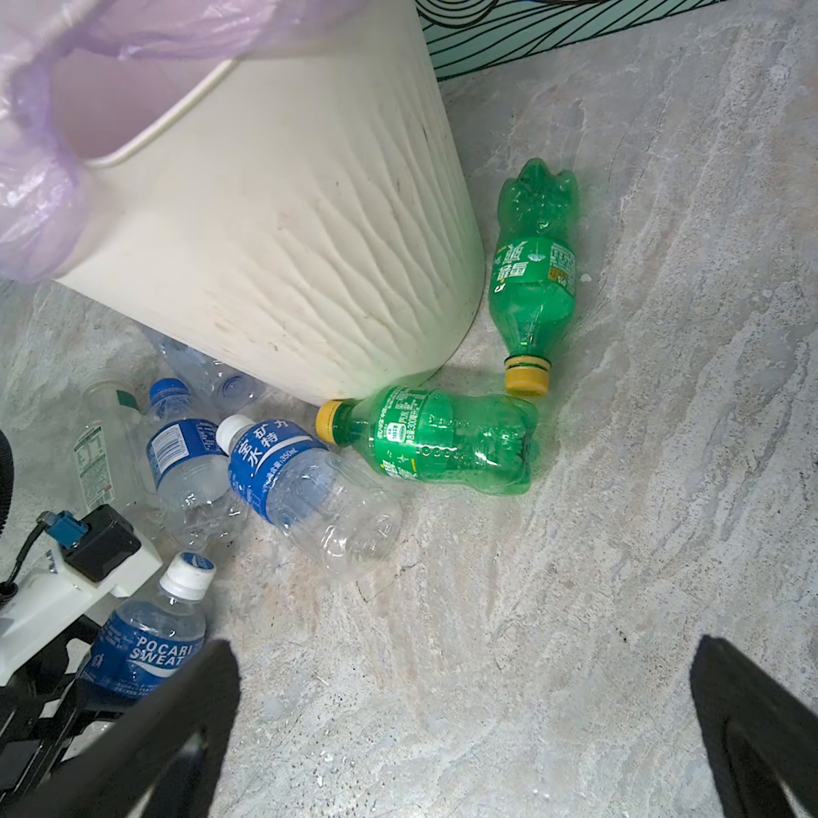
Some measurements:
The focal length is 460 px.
Operator: In the direction the fingers point, how far is the cream ribbed bin near x=286, y=234 ahead of the jaws? (in millimeters)
Robot: 155 mm
Operator: sideways and vertical correction to aim the gripper at the cream ribbed bin near x=286, y=234? (in millimeters)
Robot: 76 mm to the left, 58 mm up
